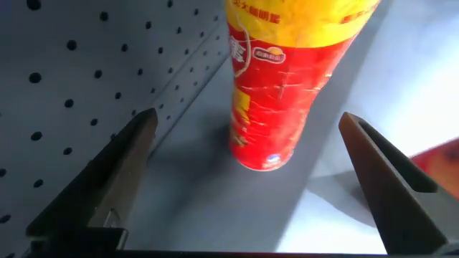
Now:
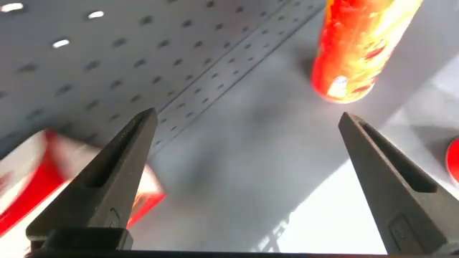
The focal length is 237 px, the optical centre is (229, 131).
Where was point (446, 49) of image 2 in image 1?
[335, 93]
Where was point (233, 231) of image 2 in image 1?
out of view
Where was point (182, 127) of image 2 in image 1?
hidden
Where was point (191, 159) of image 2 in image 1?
out of view
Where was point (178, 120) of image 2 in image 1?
hidden
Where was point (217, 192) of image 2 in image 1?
out of view
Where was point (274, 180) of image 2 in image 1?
out of view
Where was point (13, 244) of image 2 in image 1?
out of view
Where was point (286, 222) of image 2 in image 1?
out of view
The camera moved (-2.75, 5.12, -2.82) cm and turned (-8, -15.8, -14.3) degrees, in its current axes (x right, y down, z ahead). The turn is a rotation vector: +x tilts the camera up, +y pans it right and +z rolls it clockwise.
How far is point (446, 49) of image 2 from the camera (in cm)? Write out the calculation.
Match in image 1: (335, 93)
Lens distortion: small
Corrected for the turn = (335, 93) rotated by (8, 15.8, 14.3) degrees = (444, 91)
Shift in y = 91 − 49 = 42 px
Pixels from centre = 91 − 131 = -40 px
Depth = (focal length × move down − pixels from centre × move ahead) ÷ shift = (237 × 5.12 − (-40) × (-2.82)) ÷ 42 = (1213.44 − 112.8) ÷ 42 = 1100.64 ÷ 42 = 26.2 cm
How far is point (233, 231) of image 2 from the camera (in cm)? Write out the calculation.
Match in image 1: out of view, so can't triangulate
Estimated depth ≈ 22.9 cm
